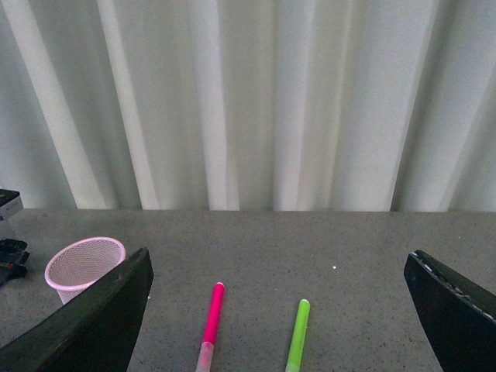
Operator: In the camera image, does the green pen at pixel (x=304, y=305) fail to be on the gripper's right?
Robot: no
Operator: Starting at the green pen at pixel (x=304, y=305) in the picture, which direction, left or right, leads horizontally to the pink pen at pixel (x=214, y=314)?
Robot: left
